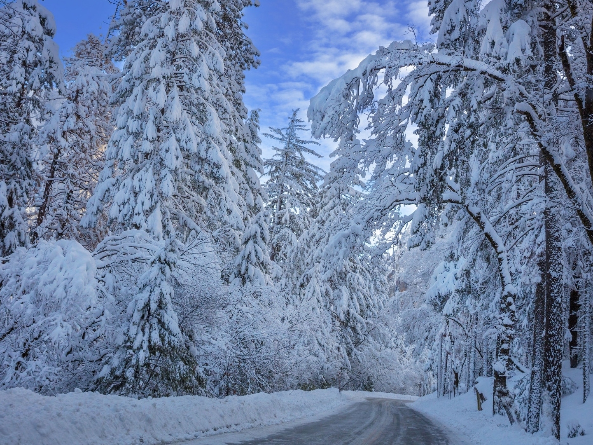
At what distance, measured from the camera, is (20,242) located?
12.8 meters

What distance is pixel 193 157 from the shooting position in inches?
721

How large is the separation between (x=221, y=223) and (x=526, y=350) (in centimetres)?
1570

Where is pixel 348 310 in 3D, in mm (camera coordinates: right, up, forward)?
(3719, -6301, 30774)

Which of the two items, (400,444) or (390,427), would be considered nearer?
(400,444)

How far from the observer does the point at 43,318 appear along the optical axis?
30.2 ft

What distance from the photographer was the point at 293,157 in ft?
101

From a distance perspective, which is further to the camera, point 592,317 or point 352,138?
point 592,317

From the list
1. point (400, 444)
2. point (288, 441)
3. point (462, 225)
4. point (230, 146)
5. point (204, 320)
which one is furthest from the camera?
point (230, 146)

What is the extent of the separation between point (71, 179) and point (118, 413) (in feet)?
40.5

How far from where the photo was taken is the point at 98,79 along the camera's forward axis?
51.9 ft

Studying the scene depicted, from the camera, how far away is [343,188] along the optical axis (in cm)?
1239

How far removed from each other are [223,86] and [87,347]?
14032mm

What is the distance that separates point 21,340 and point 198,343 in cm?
462

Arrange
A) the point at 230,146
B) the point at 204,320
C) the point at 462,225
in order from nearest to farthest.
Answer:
the point at 204,320, the point at 462,225, the point at 230,146

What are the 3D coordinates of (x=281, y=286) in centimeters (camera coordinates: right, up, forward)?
(-92, -405, 2781)

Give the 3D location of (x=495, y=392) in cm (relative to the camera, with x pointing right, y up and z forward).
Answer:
(617, -525, 1302)

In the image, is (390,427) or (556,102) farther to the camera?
(390,427)

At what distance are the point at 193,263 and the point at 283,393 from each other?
746 centimetres

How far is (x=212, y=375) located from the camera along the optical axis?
45.9 feet

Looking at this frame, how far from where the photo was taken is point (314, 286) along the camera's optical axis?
27849 millimetres

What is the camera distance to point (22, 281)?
9.32 m

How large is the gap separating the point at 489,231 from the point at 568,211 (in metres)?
2.17
